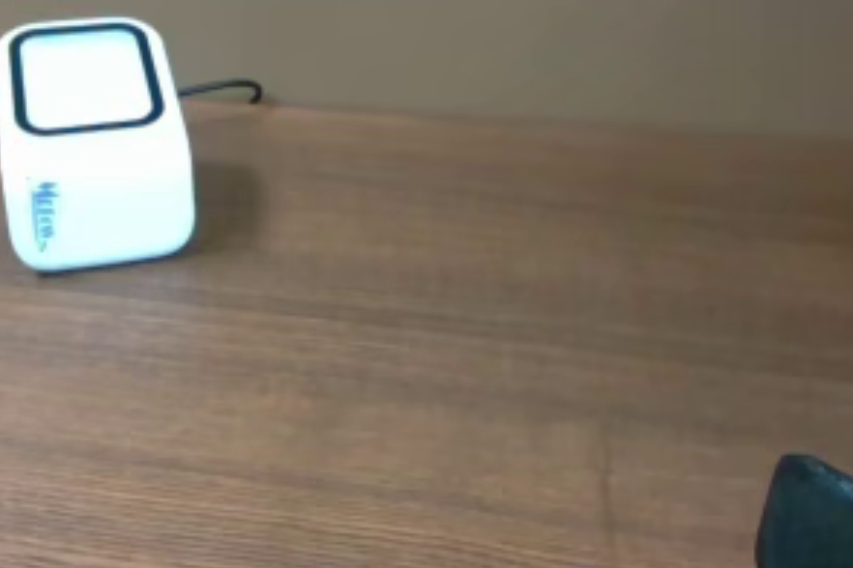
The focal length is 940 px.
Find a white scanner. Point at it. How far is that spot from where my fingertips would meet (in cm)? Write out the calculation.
Where the fingertips would meet: pixel (304, 499), depth ≈ 9.5 cm
White scanner: pixel (88, 102), depth ≈ 46.9 cm
Ahead = object depth − fingertip depth = 46.9 − 9.5 = 37.4 cm
Right of the fingertips ≈ -10.8 cm
Down from the fingertips ≈ -6.1 cm
Straight-line distance = √(ahead² + right² + down²) = √(37.4² + (-10.8)² + (-6.1)²) = 39.4 cm
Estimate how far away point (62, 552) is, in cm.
31.0
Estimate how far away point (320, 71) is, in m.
0.622
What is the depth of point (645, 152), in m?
0.577
